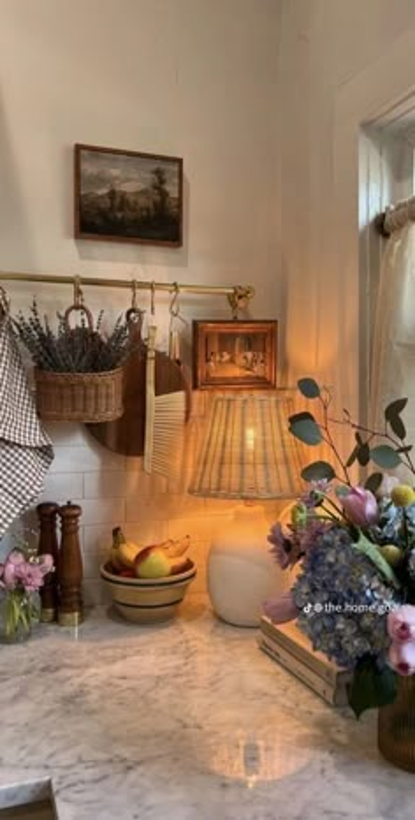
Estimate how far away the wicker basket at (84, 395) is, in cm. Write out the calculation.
Edges: (35, 397), (123, 395)
Actual size ≈ 17.1 cm
Size in the image = √((123 - 35)² + (397 - 395)²) = 88 px
Focal length ≈ 700 px
Distance = focal length · actual size / size in the image = 700 · 17.1 / 88 = 136.0 cm
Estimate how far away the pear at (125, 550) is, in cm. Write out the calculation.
Edges: (120, 526), (120, 568)
Actual size ≈ 9.0 cm
Size in the image = 568 - 526 = 42 px
Distance = focal length · actual size / size in the image = 700 · 9.0 / 42 = 150.0 cm
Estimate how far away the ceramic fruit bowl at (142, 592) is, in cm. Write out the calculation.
Edges: (100, 575), (196, 575)
Actual size ≈ 19.3 cm
Size in the image = 196 - 100 = 96 px
Distance = focal length · actual size / size in the image = 700 · 19.3 / 96 = 140.7 cm
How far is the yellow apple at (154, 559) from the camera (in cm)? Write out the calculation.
Edges: (133, 564), (171, 564)
Actual size ≈ 7.5 cm
Size in the image = 171 - 133 = 38 px
Distance = focal length · actual size / size in the image = 700 · 7.5 / 38 = 138.2 cm
